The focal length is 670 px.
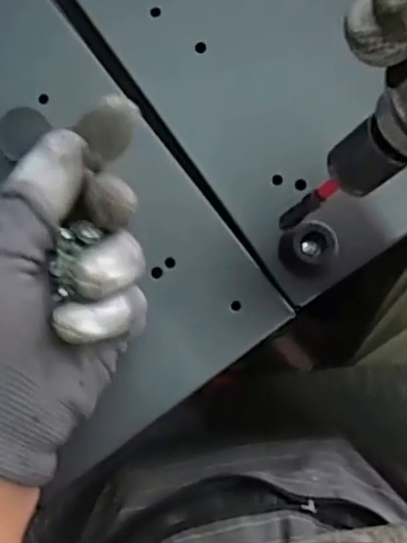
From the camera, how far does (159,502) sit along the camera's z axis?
0.38m

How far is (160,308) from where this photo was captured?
315 mm

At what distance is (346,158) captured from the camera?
0.22 m

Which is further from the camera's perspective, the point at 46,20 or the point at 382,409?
the point at 382,409

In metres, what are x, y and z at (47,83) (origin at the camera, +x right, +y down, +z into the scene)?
(-0.075, -0.089, 0.326)

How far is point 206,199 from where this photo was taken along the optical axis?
0.32 m

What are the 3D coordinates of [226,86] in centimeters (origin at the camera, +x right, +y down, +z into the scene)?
(0.9, -8.5, 32.9)

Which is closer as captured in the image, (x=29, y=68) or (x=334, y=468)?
(x=29, y=68)

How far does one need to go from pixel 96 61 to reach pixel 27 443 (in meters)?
0.19

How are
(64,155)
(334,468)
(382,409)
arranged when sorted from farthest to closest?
(382,409)
(334,468)
(64,155)

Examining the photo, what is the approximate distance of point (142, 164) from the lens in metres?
0.32

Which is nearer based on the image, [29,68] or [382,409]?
[29,68]

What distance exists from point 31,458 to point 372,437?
317mm

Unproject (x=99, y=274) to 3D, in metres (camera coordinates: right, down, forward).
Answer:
(-0.037, 0.001, 0.236)

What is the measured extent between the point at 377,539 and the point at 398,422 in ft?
0.75

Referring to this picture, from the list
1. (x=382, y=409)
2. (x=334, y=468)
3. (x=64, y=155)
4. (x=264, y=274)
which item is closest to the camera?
(x=64, y=155)

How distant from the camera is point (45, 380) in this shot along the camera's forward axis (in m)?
0.24

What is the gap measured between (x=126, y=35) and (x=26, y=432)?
197mm

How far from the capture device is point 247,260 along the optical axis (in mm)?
318

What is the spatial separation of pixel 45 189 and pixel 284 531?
0.22 meters

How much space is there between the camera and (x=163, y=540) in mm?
347

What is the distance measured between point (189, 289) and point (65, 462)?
0.10 m

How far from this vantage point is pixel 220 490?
0.38m
